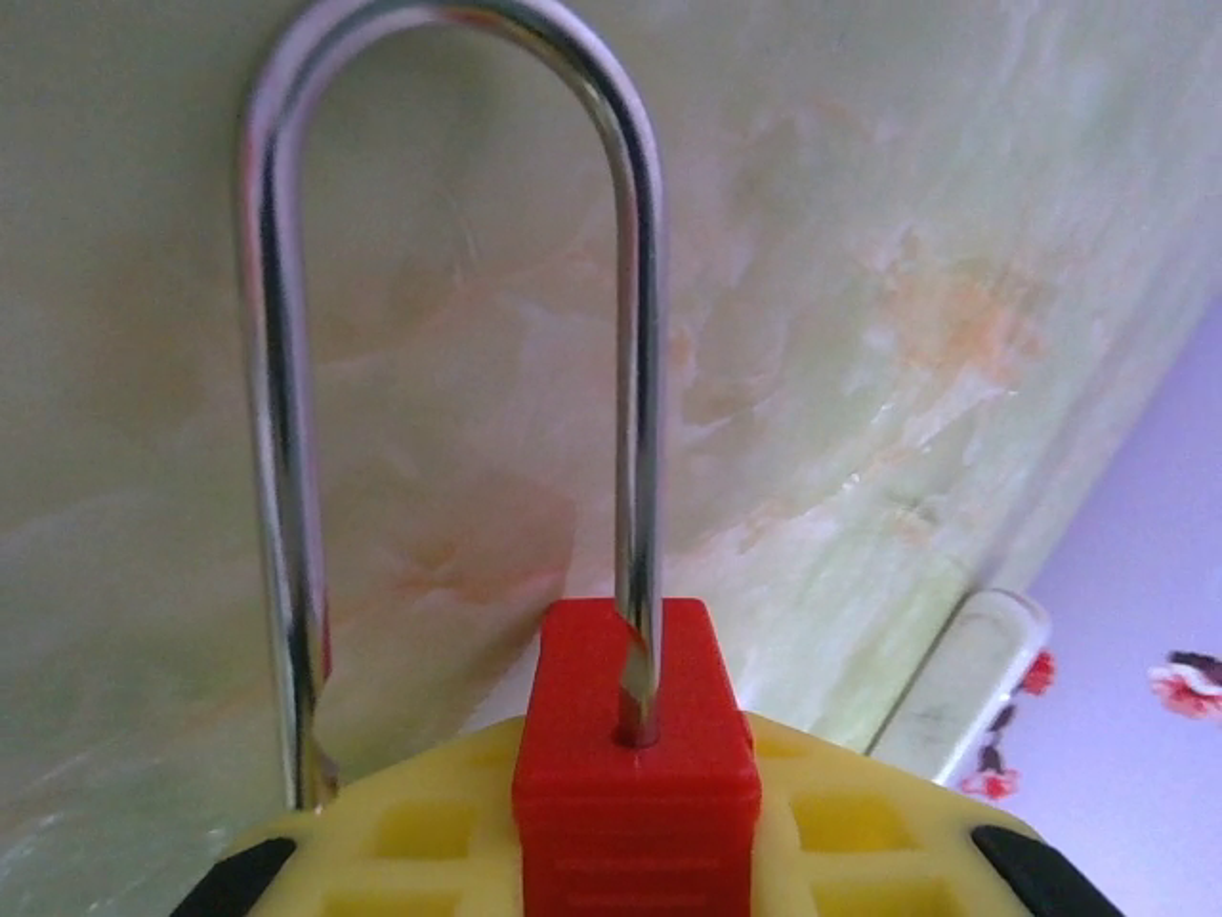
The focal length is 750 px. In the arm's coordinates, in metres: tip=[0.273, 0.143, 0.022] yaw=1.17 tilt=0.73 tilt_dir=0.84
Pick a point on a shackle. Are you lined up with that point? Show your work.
Shackle: at (298, 686)
Where the gripper would land, going straight down: (550, 669)
Error right in the picture ≈ -0.030 m
Error up in the picture ≈ 0.025 m, ignoring height (the point only appears below the landing spot because of the viewpoint)
Picture right, in the arm's axes = (cos(yaw), sin(yaw)) = (cos(1.17), sin(1.17)) = (0.390, 0.921)
Picture up, in the arm's axes = (-sin(yaw), cos(yaw)) = (-0.921, 0.390)
Move = error right × picture right + error up × picture up = -0.030 × (0.390, 0.921) + 0.025 × (-0.921, 0.390) = (-0.035, -0.018) m
Target = tip + move = (0.273, 0.143) + (-0.035, -0.018) = (0.238, 0.125) m
Distance to move = √((-0.035)² + (-0.018)²) = 0.039 m
Lined up (within 0.02 m)? 0.039 ≥ 0.02, so no
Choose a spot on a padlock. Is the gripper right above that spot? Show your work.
Padlock: at (634, 797)
Where the gripper would land, going straight down: (550, 669)
Error right in the picture ≈ -0.014 m, ignoring height (the point only appears right of the landing spot because of the viewpoint)
Error up in the picture ≈ 0.027 m, ignoring height (the point only appears below the landing spot because of the viewpoint)
Picture right, in the arm's axes = (cos(yaw), sin(yaw)) = (cos(1.17), sin(1.17)) = (0.390, 0.921)
Picture up, in the arm's axes = (-sin(yaw), cos(yaw)) = (-0.921, 0.390)
Move = error right × picture right + error up × picture up = -0.014 × (0.390, 0.921) + 0.027 × (-0.921, 0.390) = (-0.030, -0.002) m
Target = tip + move = (0.273, 0.143) + (-0.030, -0.002) = (0.243, 0.141) m
Distance to move = √((-0.030)² + (-0.002)²) = 0.030 m
Lined up (within 0.02 m)? 0.030 ≥ 0.02, so no
